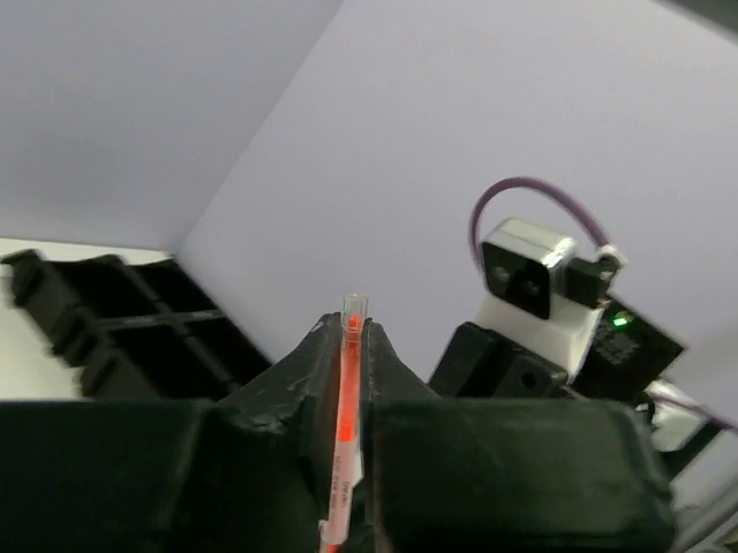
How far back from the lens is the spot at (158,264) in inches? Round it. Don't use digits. twenty-nine inches
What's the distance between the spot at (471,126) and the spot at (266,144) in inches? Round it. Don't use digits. sixteen inches
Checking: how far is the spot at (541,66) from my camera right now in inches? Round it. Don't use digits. twenty-nine inches
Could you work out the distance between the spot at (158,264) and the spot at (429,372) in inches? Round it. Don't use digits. nineteen inches
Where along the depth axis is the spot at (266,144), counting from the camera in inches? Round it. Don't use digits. thirty-five inches
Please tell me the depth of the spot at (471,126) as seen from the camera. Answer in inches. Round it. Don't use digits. thirty inches
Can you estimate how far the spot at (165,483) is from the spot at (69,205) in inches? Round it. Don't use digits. thirty-two inches
